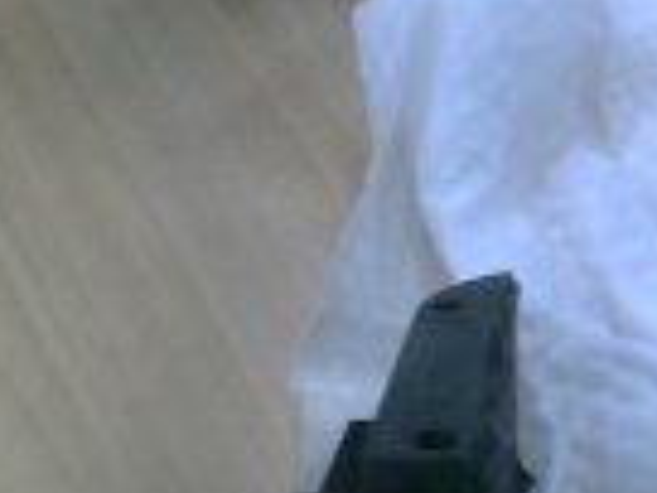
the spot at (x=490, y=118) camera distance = 14 cm
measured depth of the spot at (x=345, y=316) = 14 cm
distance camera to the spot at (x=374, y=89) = 16 cm
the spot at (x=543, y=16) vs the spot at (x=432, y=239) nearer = the spot at (x=432, y=239)
